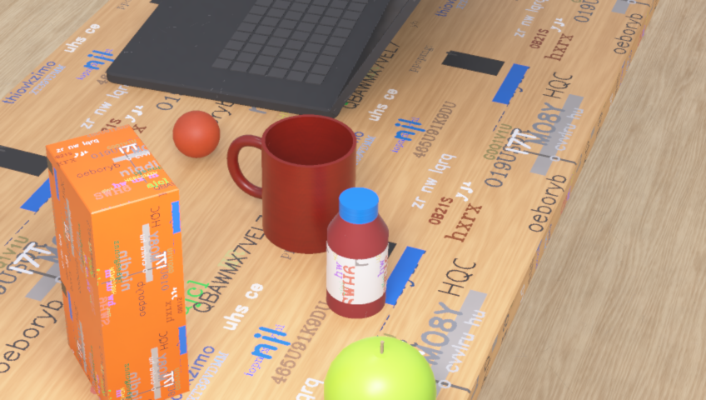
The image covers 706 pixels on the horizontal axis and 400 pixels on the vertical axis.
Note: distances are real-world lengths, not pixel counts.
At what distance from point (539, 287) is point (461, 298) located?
108.7 cm

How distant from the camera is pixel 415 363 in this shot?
1046mm

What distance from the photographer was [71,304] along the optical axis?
1109 mm

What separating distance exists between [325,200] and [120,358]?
0.242 metres

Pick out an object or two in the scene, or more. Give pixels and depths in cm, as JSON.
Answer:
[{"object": "box", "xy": [120, 264], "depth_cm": 101.9}, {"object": "ball", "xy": [196, 134], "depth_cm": 133.6}]

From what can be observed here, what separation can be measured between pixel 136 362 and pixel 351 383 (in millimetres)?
158

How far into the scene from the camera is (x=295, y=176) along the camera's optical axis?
1210 mm

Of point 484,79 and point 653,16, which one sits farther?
point 653,16

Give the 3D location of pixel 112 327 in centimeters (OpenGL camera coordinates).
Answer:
(-16.6, -8.9, -104.6)

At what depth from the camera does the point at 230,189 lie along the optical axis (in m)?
1.327

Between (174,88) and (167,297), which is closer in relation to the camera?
(167,297)

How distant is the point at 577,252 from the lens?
2.353 meters

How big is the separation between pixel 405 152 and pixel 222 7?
307mm

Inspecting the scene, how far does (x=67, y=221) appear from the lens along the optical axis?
1.050 meters

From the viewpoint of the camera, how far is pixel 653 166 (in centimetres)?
255.3

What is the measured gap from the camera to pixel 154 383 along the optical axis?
109.4 cm

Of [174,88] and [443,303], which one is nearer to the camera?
[443,303]

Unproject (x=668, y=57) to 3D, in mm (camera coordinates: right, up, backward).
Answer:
(595, 268, -2850)
